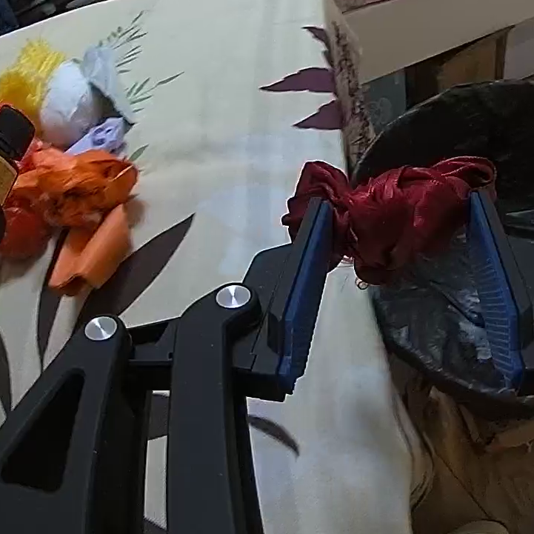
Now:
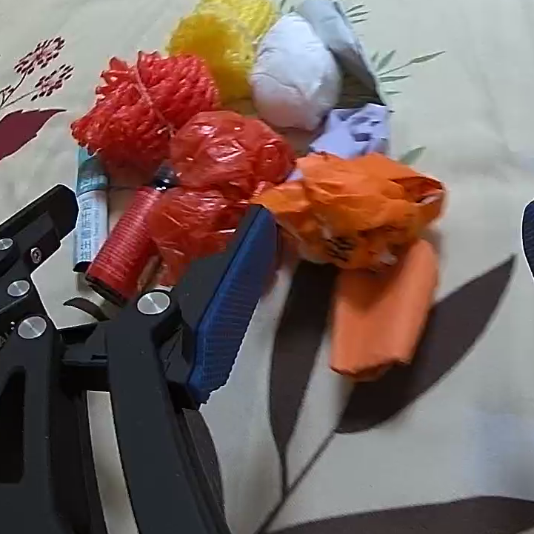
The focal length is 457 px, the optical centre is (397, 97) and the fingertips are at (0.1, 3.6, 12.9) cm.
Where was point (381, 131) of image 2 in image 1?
[112, 135]
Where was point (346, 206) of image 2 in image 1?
[52, 177]
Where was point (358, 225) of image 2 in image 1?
[59, 189]
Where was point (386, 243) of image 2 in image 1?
[91, 205]
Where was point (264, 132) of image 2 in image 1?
[36, 147]
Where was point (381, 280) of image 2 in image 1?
[90, 233]
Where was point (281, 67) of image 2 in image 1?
[54, 101]
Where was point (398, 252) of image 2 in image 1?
[102, 213]
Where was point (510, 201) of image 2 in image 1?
[199, 176]
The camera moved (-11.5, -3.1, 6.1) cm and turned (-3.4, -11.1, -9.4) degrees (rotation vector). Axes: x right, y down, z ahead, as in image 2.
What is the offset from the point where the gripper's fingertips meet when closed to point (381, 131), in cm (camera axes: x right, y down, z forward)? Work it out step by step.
Match in image 1: (112, 135)
Lens distortion: too large to triangulate
Depth by eye ≈ 20.1 cm
Right of the camera = (x - centre x) · depth / focal length = (381 - 397) · 20.1 / 457 = -0.7 cm
Down from the camera = (y - centre y) · depth / focal length = (131 - 97) · 20.1 / 457 = 1.5 cm
Offset = (right, down, depth) - fingertips = (-0.7, 1.5, 20.1) - (0.1, 3.6, 12.9) = (-0.8, -2.1, 7.2) cm
Between the fingers? no
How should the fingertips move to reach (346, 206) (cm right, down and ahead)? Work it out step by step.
Match in image 1: (52, 177)
Lens distortion: too large to triangulate
Depth by eye ≈ 13.8 cm
Right of the camera = (x - centre x) · depth / focal length = (346 - 397) · 13.8 / 457 = -1.5 cm
Down from the camera = (y - centre y) · depth / focal length = (206 - 97) · 13.8 / 457 = 3.3 cm
Offset = (right, down, depth) - fingertips = (-1.5, 3.3, 13.8) - (0.1, 3.6, 12.9) = (-1.6, -0.3, 0.9) cm
Between the fingers? maybe
